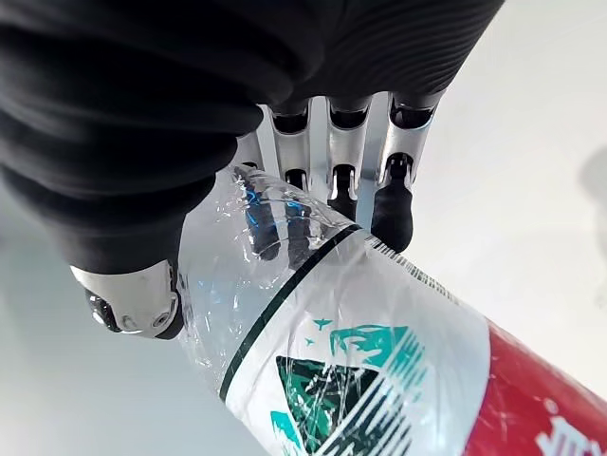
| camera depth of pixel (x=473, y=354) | 0.07 m |
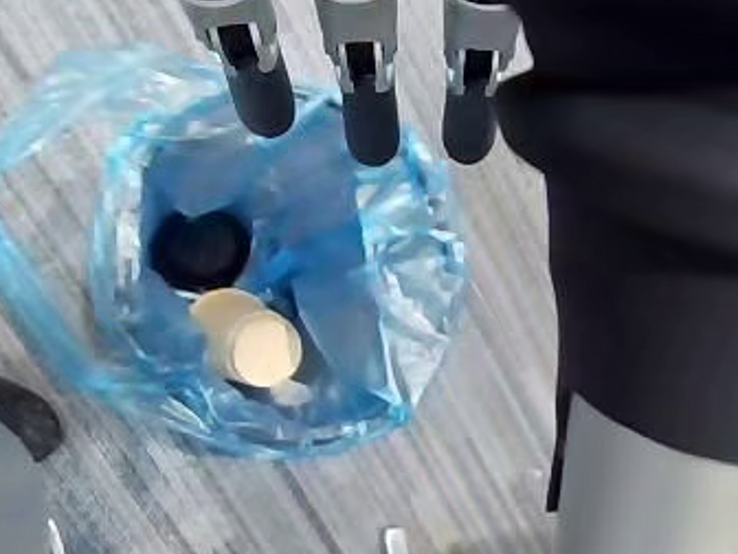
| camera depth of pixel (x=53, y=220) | 0.60 m |
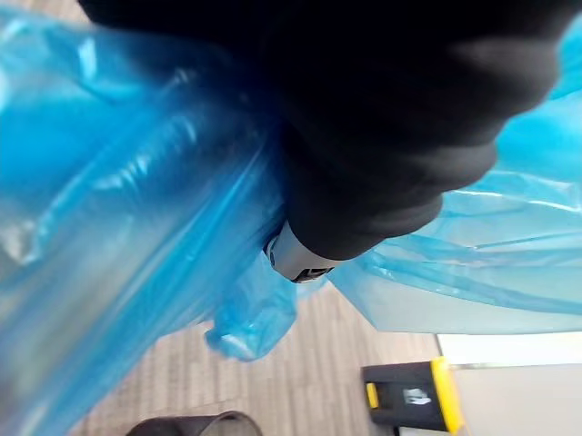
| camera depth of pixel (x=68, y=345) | 0.13 m |
